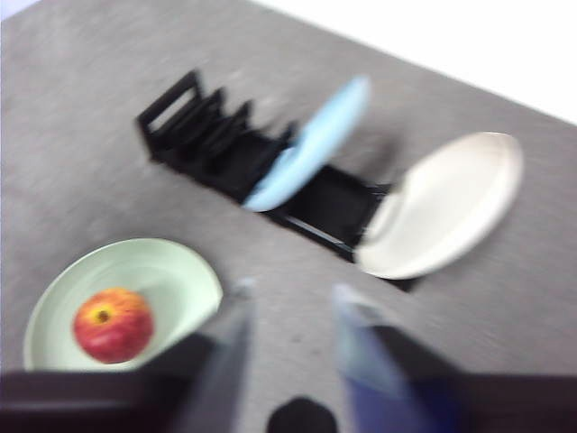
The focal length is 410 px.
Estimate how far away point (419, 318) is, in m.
0.47
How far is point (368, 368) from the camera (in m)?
0.08
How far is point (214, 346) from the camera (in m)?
0.09
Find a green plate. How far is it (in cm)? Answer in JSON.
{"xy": [178, 284], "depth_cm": 47.5}
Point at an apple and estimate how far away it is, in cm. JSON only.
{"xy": [113, 322], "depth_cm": 38.6}
